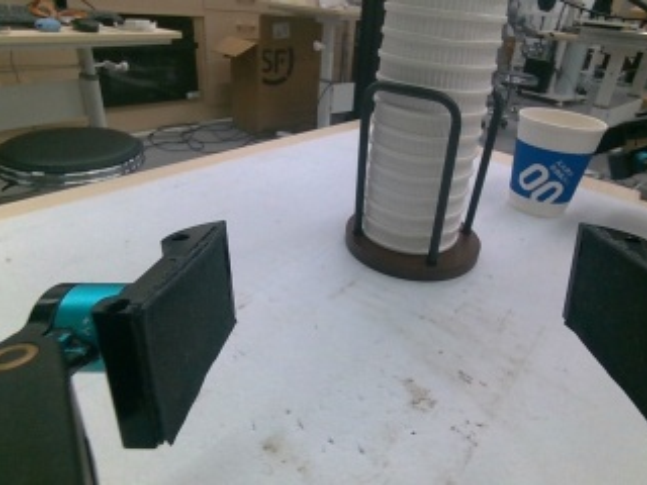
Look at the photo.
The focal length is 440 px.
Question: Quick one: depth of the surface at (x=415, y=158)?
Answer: approx. 28.4 centimeters

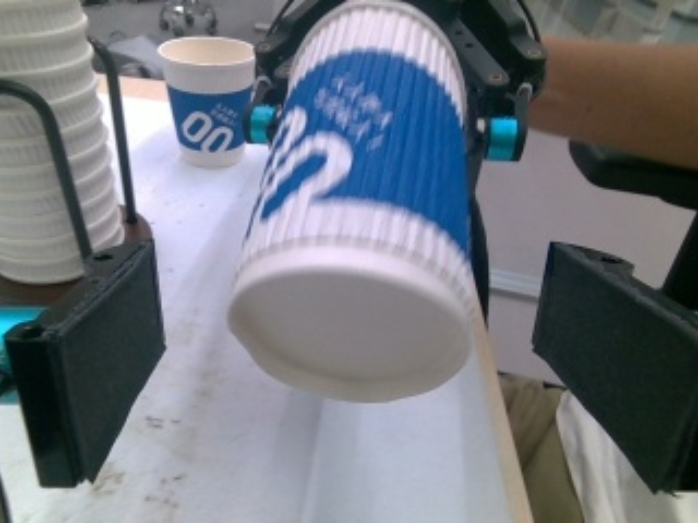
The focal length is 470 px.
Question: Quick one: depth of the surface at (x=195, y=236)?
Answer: approx. 32.9 centimeters

